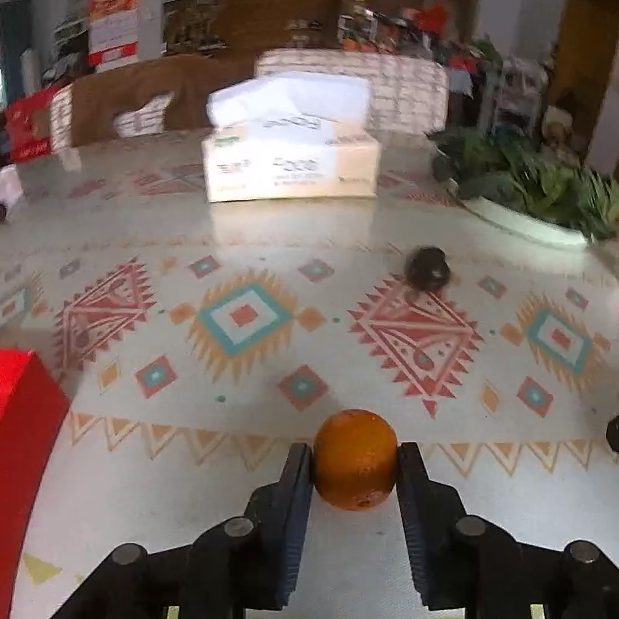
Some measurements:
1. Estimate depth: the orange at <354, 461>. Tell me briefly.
From the viewpoint of this photo, the orange at <354, 461> is 10.4 centimeters away.
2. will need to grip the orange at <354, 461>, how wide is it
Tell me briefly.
The estimated width of the orange at <354, 461> is 2.4 centimeters.
